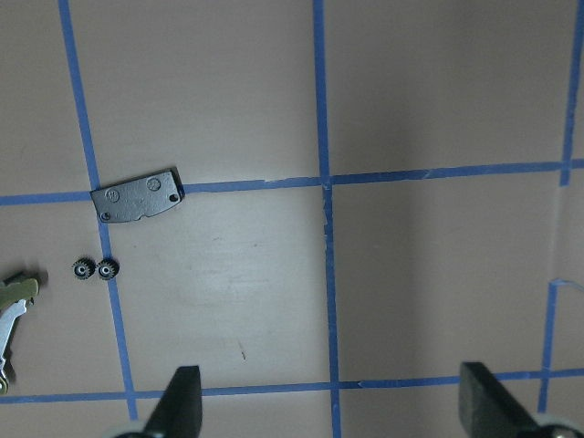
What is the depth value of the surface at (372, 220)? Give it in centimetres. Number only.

44.7

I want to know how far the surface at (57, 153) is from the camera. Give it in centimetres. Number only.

43.6

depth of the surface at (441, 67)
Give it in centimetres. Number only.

40.9

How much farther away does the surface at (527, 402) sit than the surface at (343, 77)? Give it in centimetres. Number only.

8.1

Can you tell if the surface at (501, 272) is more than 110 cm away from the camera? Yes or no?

No

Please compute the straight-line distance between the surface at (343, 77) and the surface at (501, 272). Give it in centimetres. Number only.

26.7

